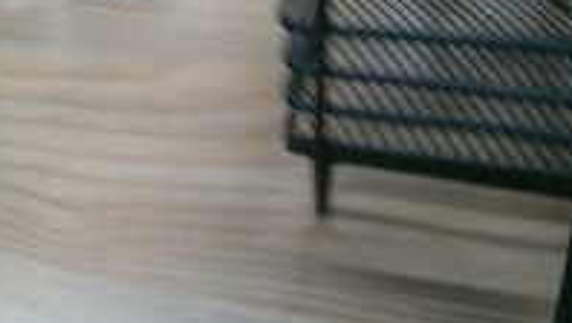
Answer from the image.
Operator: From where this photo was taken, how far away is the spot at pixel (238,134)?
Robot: 18.2 cm.
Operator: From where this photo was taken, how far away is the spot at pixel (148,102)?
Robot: 19.3 cm.
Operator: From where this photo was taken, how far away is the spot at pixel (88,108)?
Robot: 19.1 cm.
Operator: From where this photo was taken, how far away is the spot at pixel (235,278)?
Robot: 14.9 cm.
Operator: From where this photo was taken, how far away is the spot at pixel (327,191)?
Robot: 15.9 cm.
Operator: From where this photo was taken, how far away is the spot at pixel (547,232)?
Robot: 15.8 cm.
